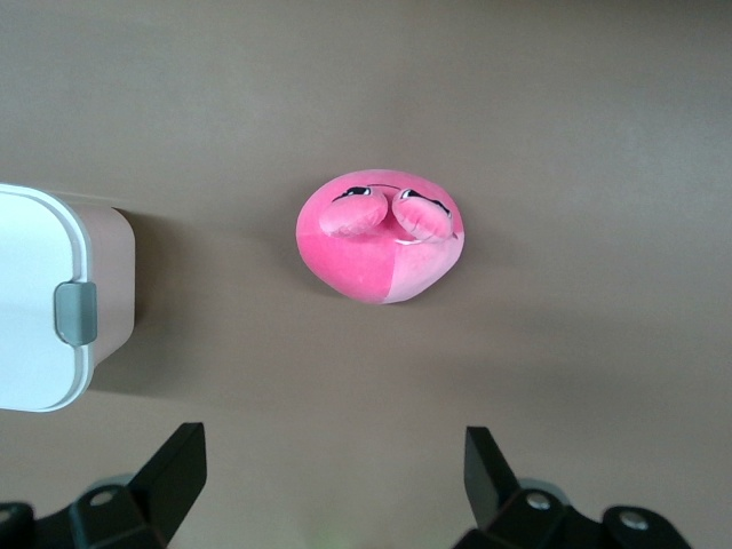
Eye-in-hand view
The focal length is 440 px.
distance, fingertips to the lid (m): 0.412
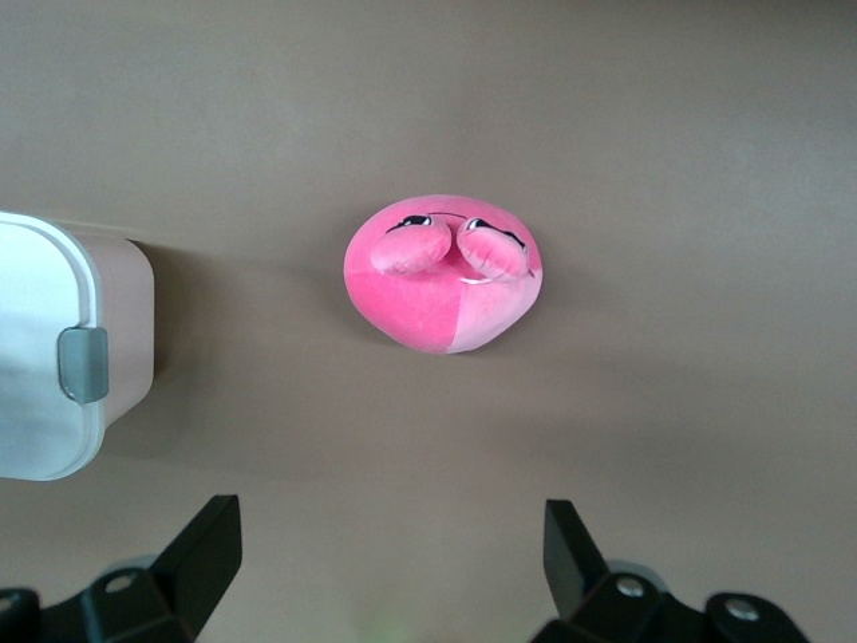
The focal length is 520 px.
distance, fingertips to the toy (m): 0.271
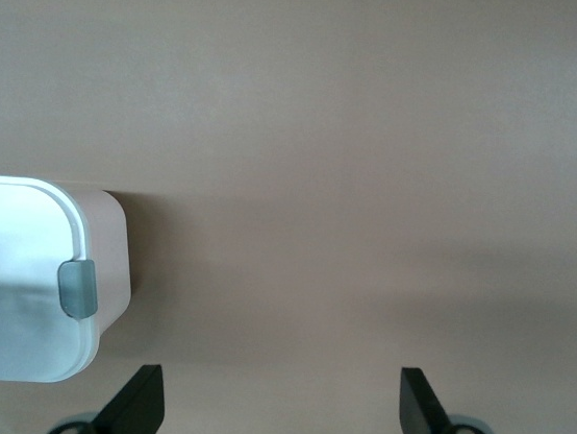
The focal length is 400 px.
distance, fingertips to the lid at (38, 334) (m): 0.420
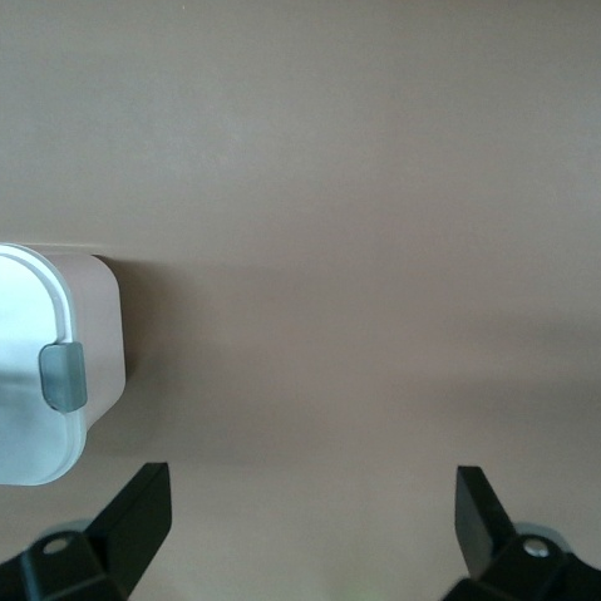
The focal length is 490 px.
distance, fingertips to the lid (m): 0.404
